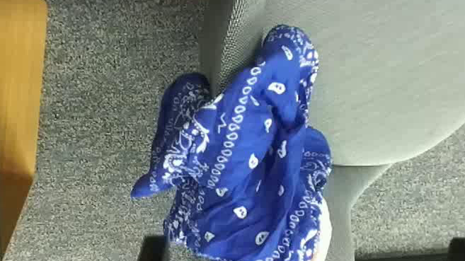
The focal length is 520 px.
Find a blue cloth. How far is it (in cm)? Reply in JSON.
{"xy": [242, 157], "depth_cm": 50.8}
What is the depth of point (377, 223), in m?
1.49
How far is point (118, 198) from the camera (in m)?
1.40
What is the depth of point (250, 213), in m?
0.54
